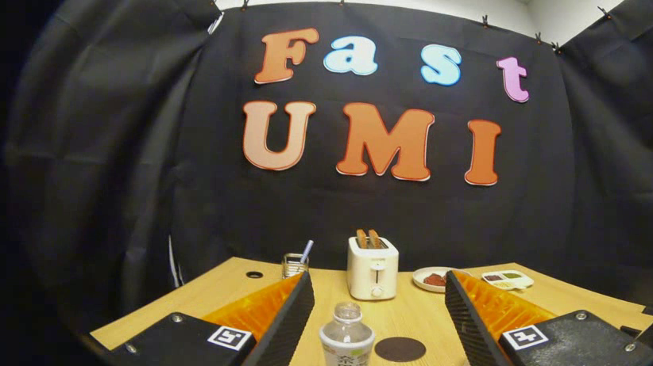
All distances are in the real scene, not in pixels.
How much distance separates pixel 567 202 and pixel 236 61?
171.9cm

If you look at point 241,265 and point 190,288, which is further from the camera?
point 241,265

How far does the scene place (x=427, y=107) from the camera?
0.897 meters

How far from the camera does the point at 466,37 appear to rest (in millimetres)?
917

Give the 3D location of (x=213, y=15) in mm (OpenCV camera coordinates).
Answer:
(-694, -1012, 1037)

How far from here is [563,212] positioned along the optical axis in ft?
2.709

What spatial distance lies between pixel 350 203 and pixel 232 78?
2.593 ft

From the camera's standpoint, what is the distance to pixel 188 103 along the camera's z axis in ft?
3.192

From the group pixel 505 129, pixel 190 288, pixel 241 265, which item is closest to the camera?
pixel 190 288

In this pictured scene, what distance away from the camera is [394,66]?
0.922m

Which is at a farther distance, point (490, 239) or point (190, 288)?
point (490, 239)

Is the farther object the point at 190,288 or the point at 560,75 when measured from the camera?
the point at 560,75

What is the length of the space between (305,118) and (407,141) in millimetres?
387

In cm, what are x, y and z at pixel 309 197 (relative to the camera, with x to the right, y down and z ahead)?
(-6.4, 5.9, 91.3)

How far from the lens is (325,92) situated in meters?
0.940

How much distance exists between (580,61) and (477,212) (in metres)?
1.215

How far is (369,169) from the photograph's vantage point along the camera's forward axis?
0.897 m

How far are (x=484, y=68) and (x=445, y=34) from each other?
0.881 feet

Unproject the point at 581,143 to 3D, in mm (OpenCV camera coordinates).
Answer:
(1230, -212, 802)

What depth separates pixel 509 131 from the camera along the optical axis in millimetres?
874

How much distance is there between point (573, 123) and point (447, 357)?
1.379 m

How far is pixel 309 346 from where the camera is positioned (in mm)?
361

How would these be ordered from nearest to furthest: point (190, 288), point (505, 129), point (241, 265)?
point (190, 288) → point (241, 265) → point (505, 129)
